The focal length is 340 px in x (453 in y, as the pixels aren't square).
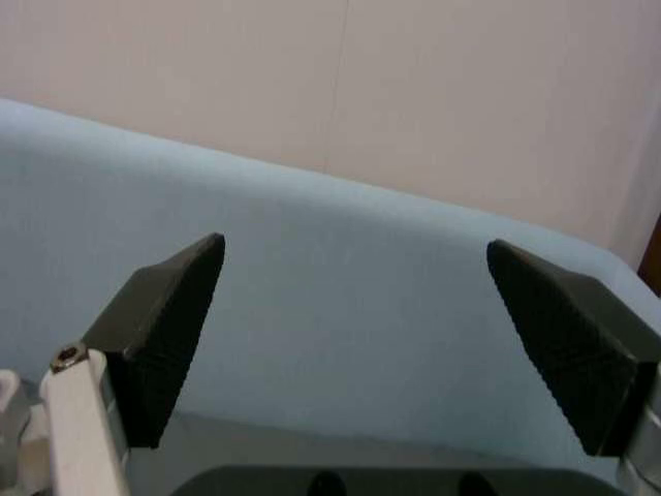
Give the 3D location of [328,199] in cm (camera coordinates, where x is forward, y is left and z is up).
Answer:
(29.7, 0.0, 3.3)

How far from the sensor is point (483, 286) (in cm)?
32.0

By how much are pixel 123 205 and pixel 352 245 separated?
199 mm

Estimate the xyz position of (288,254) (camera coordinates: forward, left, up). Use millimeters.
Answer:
(300, 35, -3)

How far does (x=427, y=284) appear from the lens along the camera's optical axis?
0.31 meters

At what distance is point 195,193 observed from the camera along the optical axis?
28.8 cm

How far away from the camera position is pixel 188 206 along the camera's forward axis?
28.8cm

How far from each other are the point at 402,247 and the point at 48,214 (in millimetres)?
309

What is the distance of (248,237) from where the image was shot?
0.969ft

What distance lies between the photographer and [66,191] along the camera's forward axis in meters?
0.28

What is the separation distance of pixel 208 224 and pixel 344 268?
124 millimetres

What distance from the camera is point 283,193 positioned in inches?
11.56

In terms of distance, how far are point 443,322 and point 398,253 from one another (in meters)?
0.07

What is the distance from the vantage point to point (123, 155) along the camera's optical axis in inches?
11.18

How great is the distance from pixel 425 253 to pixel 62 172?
317mm

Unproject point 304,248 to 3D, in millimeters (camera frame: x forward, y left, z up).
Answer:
(300, 22, 1)

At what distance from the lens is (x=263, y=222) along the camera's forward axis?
29.4 centimetres

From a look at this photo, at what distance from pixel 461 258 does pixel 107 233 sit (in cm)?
31.6
